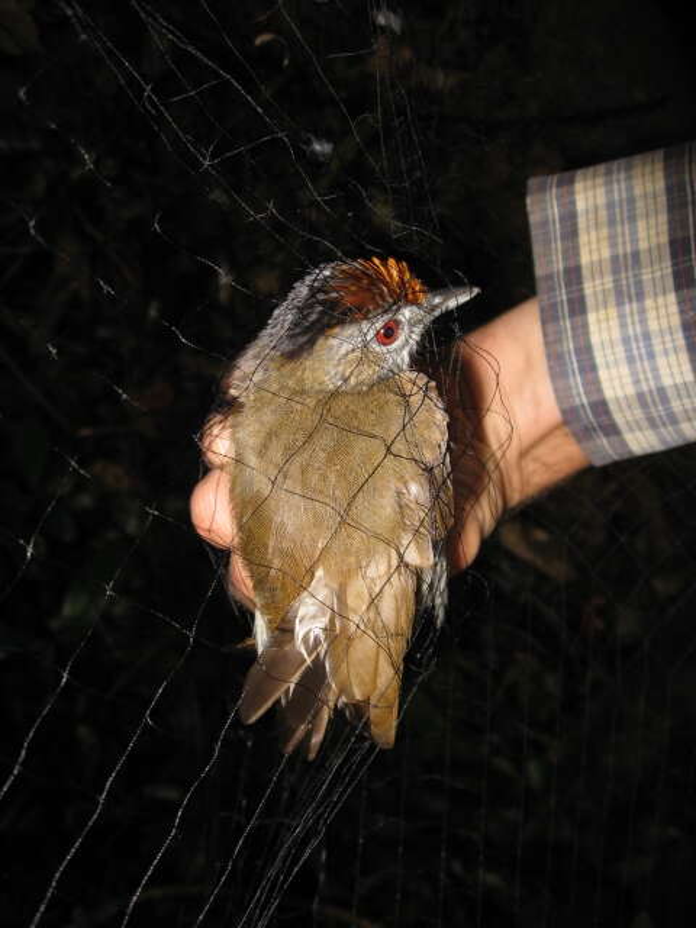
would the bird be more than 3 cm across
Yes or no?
Yes
